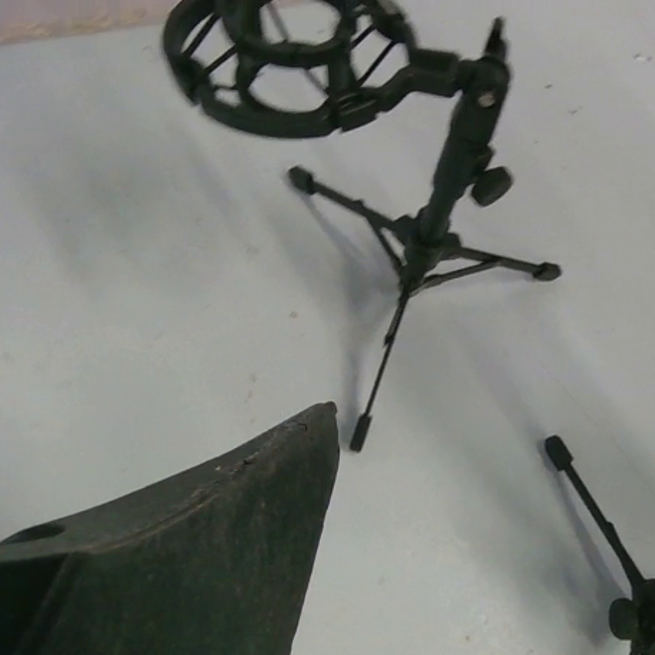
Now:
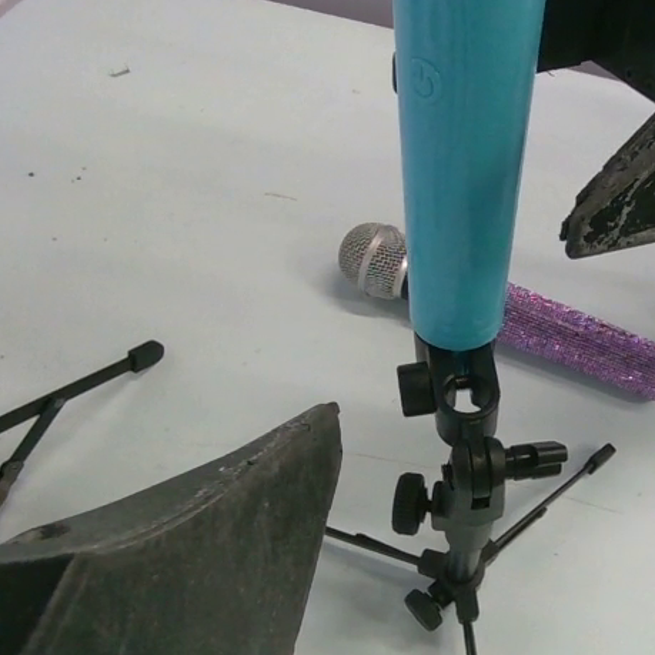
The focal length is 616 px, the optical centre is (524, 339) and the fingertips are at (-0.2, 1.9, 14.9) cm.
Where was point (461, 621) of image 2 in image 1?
[636, 649]
